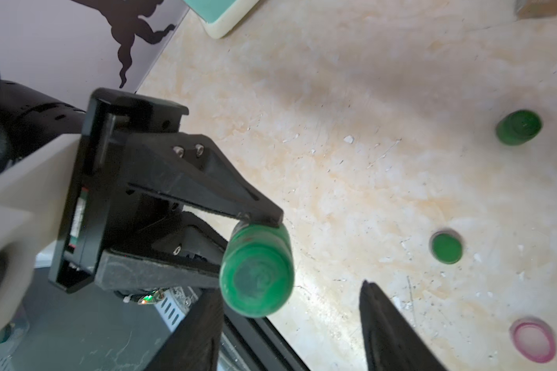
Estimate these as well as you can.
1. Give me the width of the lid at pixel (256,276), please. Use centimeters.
3.3 centimeters
